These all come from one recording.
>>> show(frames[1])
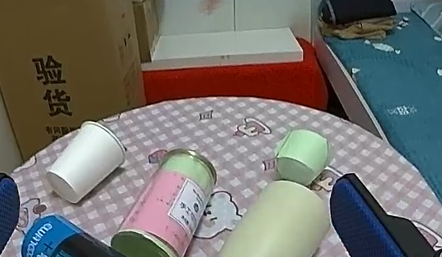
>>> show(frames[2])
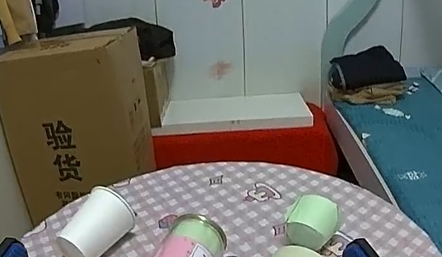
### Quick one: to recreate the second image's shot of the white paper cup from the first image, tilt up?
yes

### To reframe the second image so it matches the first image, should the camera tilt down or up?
down

